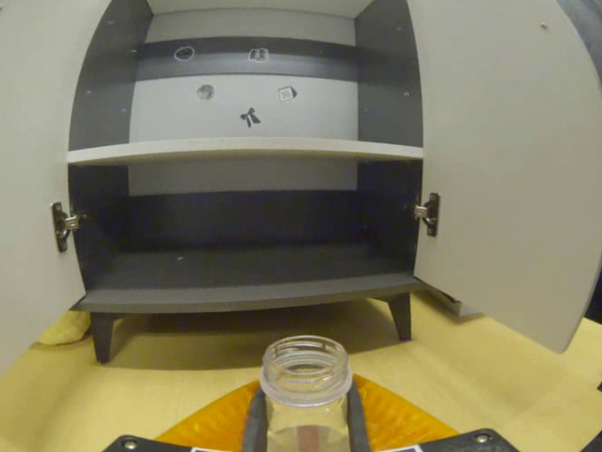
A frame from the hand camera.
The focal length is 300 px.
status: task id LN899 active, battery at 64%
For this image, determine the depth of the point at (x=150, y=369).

36.0 cm

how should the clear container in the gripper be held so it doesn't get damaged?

gently, without squeezing too hard

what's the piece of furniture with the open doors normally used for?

it's normally used for storing things on its shelves.

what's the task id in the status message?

the task id is LN899.

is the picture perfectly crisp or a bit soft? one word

soft

